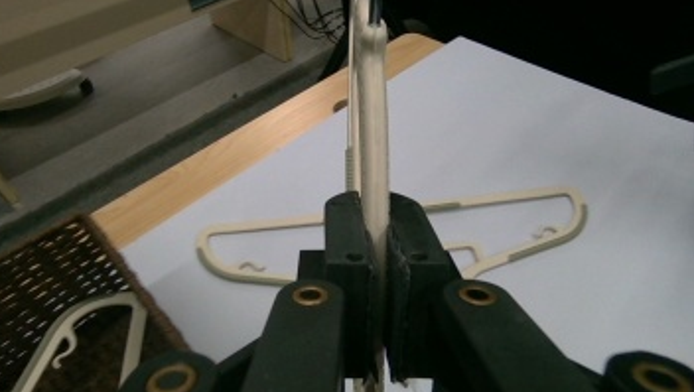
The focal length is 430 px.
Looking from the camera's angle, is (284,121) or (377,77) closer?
(377,77)

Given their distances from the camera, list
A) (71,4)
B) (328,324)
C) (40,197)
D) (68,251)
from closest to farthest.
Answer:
(328,324) < (68,251) < (71,4) < (40,197)

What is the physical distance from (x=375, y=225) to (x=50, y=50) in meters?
1.476

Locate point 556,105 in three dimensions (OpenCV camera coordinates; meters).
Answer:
(0.283, -0.122, 0.591)

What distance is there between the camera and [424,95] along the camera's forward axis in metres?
0.613

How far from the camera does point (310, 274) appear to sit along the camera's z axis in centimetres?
8.7

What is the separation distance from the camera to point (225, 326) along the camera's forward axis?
0.380 m

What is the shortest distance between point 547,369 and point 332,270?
0.123 ft

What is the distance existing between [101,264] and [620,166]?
0.556 meters

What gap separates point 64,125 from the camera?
5.171ft

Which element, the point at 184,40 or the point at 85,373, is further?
the point at 184,40

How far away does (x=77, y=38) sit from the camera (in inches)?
48.80

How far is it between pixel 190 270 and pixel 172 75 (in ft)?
5.259

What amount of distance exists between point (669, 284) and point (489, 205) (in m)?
0.172

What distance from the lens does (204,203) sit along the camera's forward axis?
1.576ft

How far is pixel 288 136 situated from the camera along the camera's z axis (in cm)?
59.1

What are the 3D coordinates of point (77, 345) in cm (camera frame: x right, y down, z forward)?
(-23.6, 13.1, 35.9)

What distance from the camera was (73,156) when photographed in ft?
4.769

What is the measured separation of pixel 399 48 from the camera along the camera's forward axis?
742 millimetres

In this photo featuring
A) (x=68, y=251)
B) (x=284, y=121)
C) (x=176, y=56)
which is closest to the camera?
(x=68, y=251)

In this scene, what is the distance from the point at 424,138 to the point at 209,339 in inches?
13.66

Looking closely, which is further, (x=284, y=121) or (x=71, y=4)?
(x=71, y=4)

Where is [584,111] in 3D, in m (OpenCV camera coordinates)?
(0.314, -0.112, 0.581)
